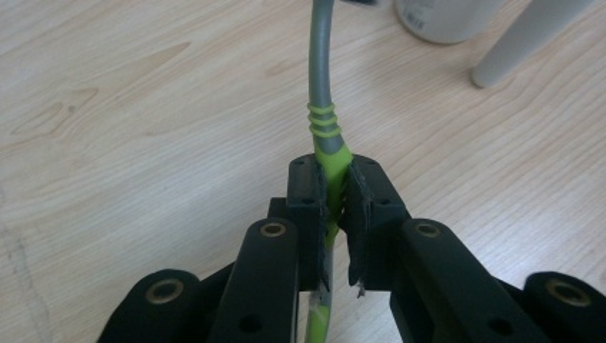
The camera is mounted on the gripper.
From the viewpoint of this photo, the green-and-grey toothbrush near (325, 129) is 9.5 centimetres away.
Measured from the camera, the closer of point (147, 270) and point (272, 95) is point (147, 270).
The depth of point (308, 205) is 7.9 centimetres.
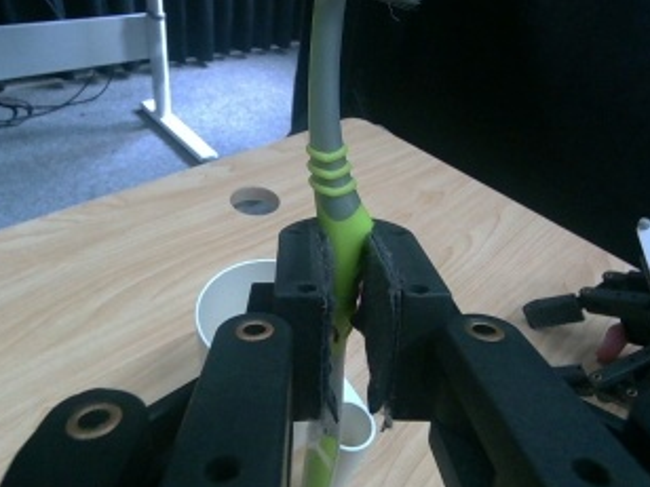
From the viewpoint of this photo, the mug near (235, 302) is 25.7 centimetres away.
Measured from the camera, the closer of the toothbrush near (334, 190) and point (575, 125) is the toothbrush near (334, 190).
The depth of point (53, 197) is 132.7 centimetres.
